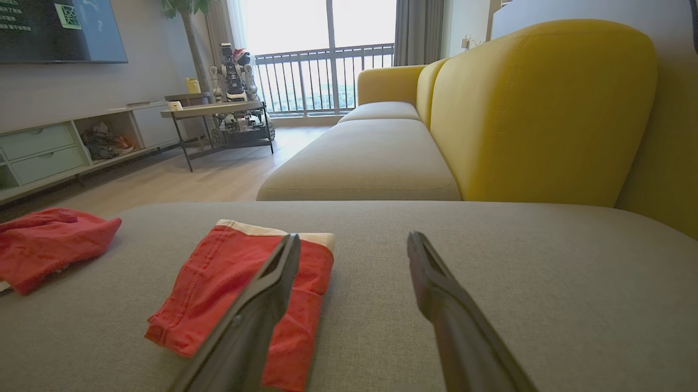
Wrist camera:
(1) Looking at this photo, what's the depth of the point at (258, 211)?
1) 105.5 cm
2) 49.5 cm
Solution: 2
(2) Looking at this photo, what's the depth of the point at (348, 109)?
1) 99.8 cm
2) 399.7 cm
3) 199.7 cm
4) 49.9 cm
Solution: 2
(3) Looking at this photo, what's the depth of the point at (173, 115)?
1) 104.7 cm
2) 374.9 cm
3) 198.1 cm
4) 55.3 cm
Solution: 3
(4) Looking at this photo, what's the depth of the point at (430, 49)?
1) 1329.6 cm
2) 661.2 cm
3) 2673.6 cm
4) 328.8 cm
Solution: 4
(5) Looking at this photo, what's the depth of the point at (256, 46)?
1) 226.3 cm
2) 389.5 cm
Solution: 2
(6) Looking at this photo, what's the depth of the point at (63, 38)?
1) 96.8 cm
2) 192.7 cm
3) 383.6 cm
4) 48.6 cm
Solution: 2
